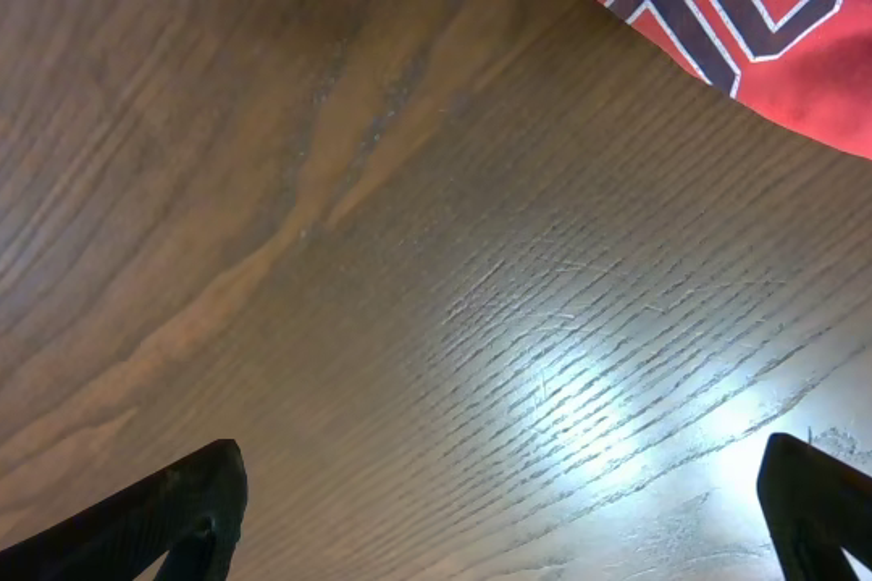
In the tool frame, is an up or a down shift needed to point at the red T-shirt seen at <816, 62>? up
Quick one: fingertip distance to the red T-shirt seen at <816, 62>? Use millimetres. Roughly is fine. 151mm
